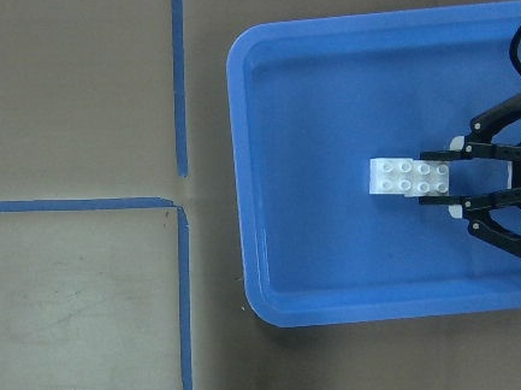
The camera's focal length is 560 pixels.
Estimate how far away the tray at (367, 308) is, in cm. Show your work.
Real size: about 26.3 cm
Edge pixels: (388, 14), (413, 316)
Size in the image = sqrt((413 - 388)^2 + (316 - 14)^2) = 303 px
Depth = focal length * real size / size in the image = 560 * 26.3 / 303 = 48.6 cm
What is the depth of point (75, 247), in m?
0.53
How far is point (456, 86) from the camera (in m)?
0.51
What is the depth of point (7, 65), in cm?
52.2
